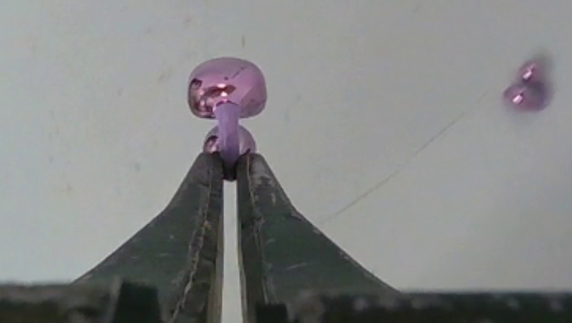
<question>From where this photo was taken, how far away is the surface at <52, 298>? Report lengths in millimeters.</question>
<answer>34 mm.</answer>
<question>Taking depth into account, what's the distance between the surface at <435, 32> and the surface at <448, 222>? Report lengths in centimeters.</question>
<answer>Around 11.4 cm.</answer>
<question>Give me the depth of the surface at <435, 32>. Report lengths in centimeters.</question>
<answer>Looks like 41.3 cm.</answer>
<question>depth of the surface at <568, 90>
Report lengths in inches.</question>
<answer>About 16.1 in.</answer>
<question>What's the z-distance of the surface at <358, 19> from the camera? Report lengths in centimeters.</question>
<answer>Looks like 41.5 cm.</answer>
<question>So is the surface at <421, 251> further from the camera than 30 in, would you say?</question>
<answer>No.</answer>
